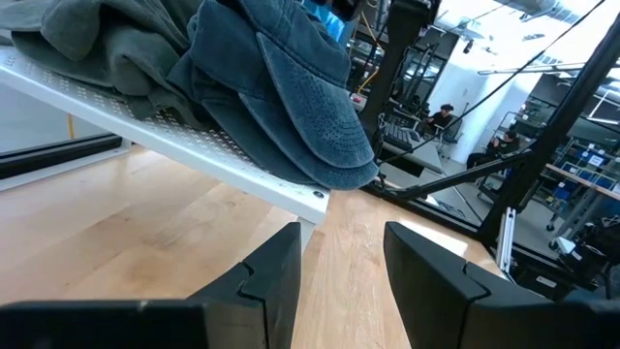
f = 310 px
Give the depth of the grey-green cloth @ 107,48 relative to the camera.
(a) 9.1 in (b) 4.5 in
-> a
Give the depth of the point at 301,169 relative to the camera.
(a) 15.3 in (b) 10.1 in (c) 23.2 in (d) 35.2 in
-> b
Give the depth of the point at 232,108 relative to the camera.
(a) 18.7 in (b) 10.1 in
-> b
Give the depth of the point at 124,326 relative to the camera.
(a) 5.2 in (b) 2.7 in (c) 1.4 in
-> c
